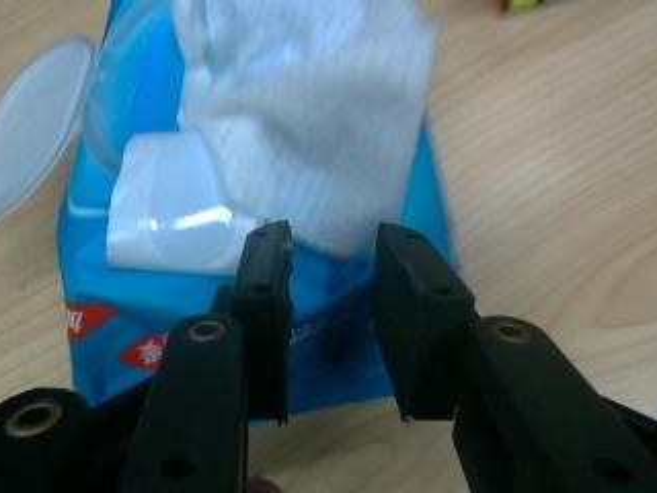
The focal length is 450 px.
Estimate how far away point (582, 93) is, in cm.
18.7
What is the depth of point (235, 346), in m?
0.068
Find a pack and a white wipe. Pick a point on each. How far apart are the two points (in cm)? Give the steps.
Pack: pixel (155, 298), depth ≈ 11.9 cm
White wipe: pixel (308, 114), depth ≈ 13.1 cm
Offset in the image plane ≈ 6.8 cm
Depth offset = 13.1 - 11.9 = 1.2 cm
Total distance = sqrt(offset in the image plane^2 + depth offset^2) = sqrt(6.8^2 + 1.2^2) = 6.9 cm
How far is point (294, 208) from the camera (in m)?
0.120
